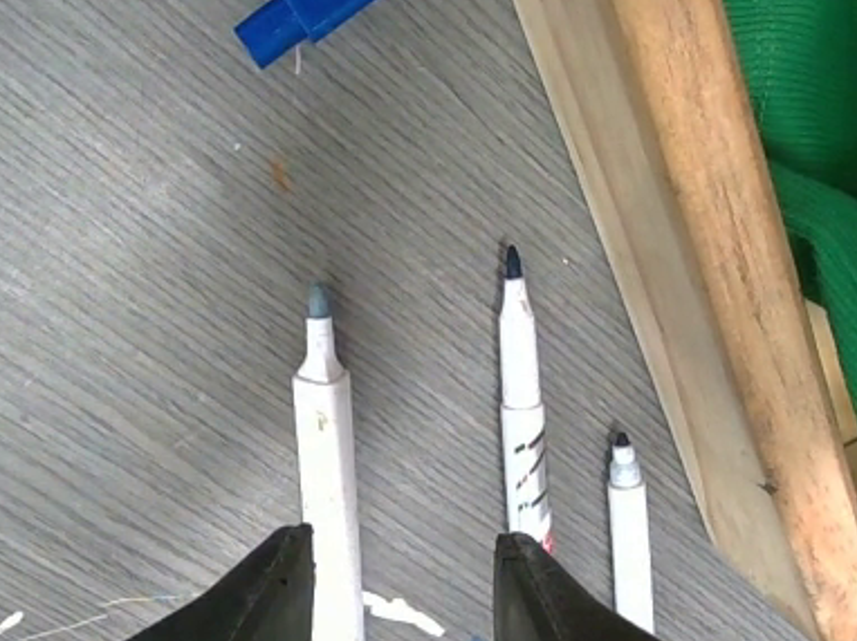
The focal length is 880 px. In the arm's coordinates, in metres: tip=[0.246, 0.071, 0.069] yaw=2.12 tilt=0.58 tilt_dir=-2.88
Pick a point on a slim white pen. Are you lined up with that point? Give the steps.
Slim white pen: at (319, 386)
Where the gripper would land: (360, 444)
Error right in the picture ≈ -0.009 m
Error up in the picture ≈ 0.015 m
Picture right, in the arm's axes = (cos(yaw), sin(yaw)) = (cos(2.12), sin(2.12)) = (-0.522, 0.853)
Picture up, in the arm's axes = (-sin(yaw), cos(yaw)) = (-0.853, -0.522)
Move = error right × picture right + error up × picture up = -0.009 × (-0.522, 0.853) + 0.015 × (-0.853, -0.522) = (-0.008, -0.016) m
New position = tip + move = (0.246, 0.071) + (-0.008, -0.016) = (0.238, 0.055) m
Distance to move = √((-0.008)² + (-0.016)²) = 0.018 m
Lined up (within 0.02 m)? 0.018 < 0.02, so yes
